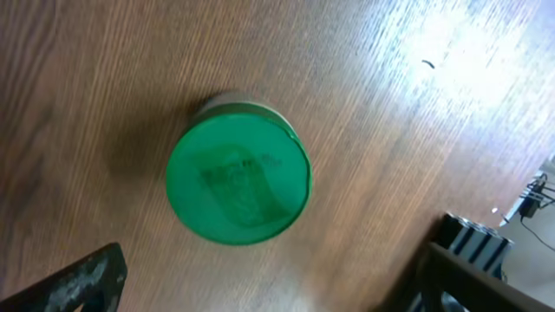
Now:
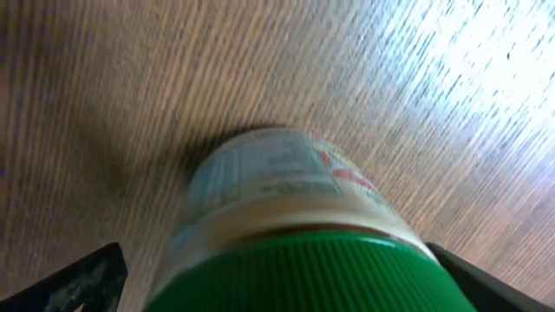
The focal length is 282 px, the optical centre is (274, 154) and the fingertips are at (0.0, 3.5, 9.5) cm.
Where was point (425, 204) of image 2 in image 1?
[327, 139]
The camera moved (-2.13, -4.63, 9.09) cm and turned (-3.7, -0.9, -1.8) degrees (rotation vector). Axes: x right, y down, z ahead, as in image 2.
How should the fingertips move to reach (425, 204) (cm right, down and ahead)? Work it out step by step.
Match in image 1: (327, 139)
Lens distortion: small
With the camera's turn undone = (327, 139) rotated by (3.7, 0.9, 1.8) degrees = (333, 122)
Parallax in x = 333 - 425 = -92 px
Pixels from centre = 333 - 274 = 59 px
Depth = (focal length · move right - pixels from centre · move ahead) / parallax = (282 · (-2.13) - 59 · 9.09) / (-92) = (-600.66 - 536.31) / (-92) = -1136.97 / (-92) = 12.4 cm
Right of the camera = (x - centre x) · depth / focal length = (425 - 274) · 12.4 / 282 = 6.6 cm
Down from the camera = (y - centre y) · depth / focal length = (204 - 154) · 12.4 / 282 = 2.2 cm
Offset = (right, down, depth) - fingertips = (6.6, 2.2, 12.4) - (0.0, 3.5, 9.5) = (6.6, -1.3, 2.9) cm
Between the fingers? no
